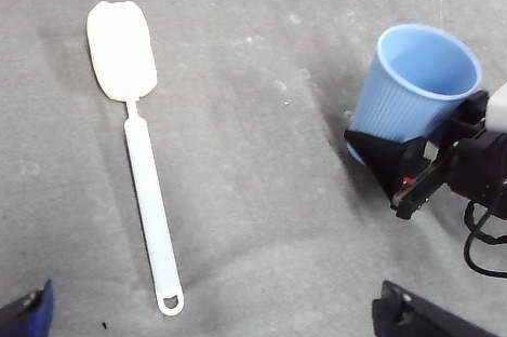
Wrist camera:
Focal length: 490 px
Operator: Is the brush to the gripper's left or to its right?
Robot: left
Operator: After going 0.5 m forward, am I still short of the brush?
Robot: no
